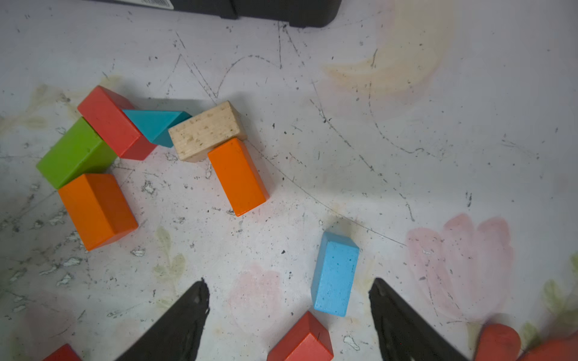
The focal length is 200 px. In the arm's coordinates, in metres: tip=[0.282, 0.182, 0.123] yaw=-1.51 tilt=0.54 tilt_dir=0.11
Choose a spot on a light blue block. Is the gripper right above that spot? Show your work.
Light blue block: pixel (336, 275)
Where the gripper would land: (290, 240)
Gap right in the image ≈ 0.041 m
Gap up in the image ≈ -0.022 m
Image right, in the arm's axes = (cos(yaw), sin(yaw)) = (cos(-1.51), sin(-1.51)) = (0.061, -0.998)
Image up, in the arm's axes = (-sin(yaw), cos(yaw)) = (0.998, 0.061)
Move = gap right · image right + gap up · image up = 0.041 · (0.061, -0.998) + (-0.022) · (0.998, 0.061) = (-0.019, -0.042) m
Target = tip + move = (0.282, 0.182) + (-0.019, -0.042) = (0.263, 0.140) m
Distance to move = √((-0.019)² + (-0.042)²) = 0.046 m
Lined up (within 0.02 m)? 0.046 ≥ 0.02, so no
